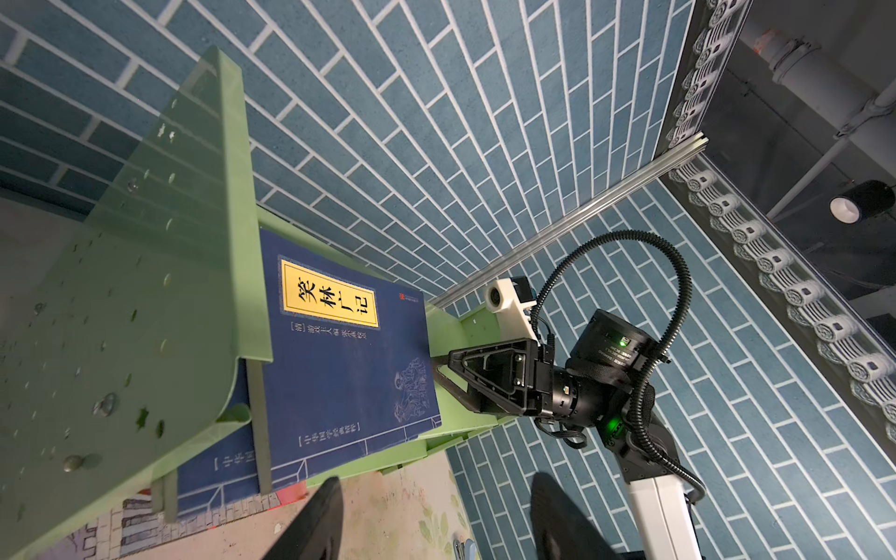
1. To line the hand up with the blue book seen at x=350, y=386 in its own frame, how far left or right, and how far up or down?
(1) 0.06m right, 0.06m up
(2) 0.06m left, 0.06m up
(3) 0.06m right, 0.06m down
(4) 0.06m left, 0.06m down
(4) 0.06m left, 0.06m down
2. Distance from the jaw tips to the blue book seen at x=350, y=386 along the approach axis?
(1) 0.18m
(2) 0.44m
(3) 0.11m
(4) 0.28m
(3) 0.11m
